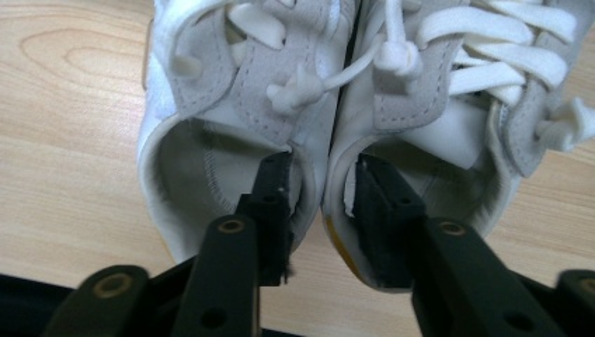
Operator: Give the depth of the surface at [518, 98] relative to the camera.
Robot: Approx. 8.4cm
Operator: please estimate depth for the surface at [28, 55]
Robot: Approx. 14.2cm
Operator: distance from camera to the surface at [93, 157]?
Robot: Approx. 15.8cm
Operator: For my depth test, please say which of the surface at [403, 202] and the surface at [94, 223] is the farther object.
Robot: The surface at [94, 223]
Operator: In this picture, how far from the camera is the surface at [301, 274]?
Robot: Approx. 17.8cm
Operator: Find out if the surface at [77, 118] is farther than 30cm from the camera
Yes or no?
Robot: No
